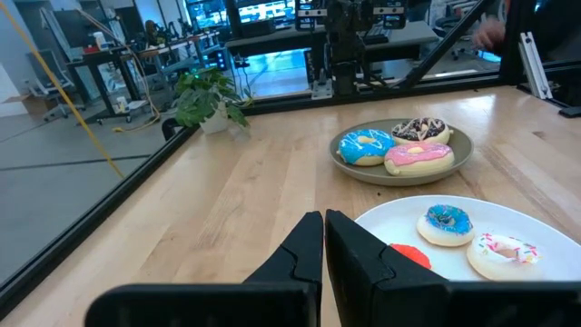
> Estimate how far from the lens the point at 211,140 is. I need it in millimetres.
631
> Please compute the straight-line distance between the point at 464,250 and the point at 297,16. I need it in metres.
0.422
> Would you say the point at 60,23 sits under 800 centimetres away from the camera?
yes
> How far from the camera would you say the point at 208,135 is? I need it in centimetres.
65.9
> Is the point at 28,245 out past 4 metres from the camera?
no
